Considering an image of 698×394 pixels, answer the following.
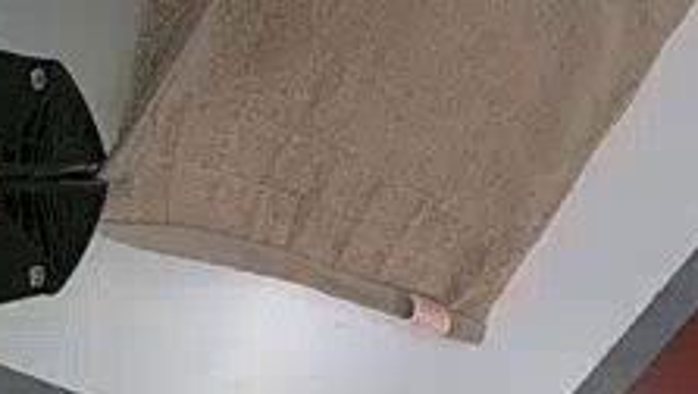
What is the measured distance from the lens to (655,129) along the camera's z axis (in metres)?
0.431

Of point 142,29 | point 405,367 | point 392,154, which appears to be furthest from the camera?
point 405,367

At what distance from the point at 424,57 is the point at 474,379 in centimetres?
23.0

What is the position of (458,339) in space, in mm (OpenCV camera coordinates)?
(67, 88, 426)

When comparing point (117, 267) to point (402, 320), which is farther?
point (402, 320)

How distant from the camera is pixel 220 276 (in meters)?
0.341

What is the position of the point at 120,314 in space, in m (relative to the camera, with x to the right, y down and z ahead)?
(-0.110, 0.057, 0.327)

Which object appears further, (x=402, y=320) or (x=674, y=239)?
(x=674, y=239)

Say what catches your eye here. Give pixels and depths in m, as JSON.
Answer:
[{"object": "towel", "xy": [411, 82], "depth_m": 0.337}]

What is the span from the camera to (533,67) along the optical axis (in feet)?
1.186

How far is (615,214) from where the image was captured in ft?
1.466

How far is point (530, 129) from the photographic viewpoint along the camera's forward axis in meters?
0.377

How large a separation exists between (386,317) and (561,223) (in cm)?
12.7

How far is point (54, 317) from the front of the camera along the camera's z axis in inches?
12.35

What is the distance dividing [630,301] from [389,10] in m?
0.298

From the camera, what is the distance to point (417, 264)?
38.7 centimetres

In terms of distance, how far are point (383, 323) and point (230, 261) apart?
110mm

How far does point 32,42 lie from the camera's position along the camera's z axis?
272mm
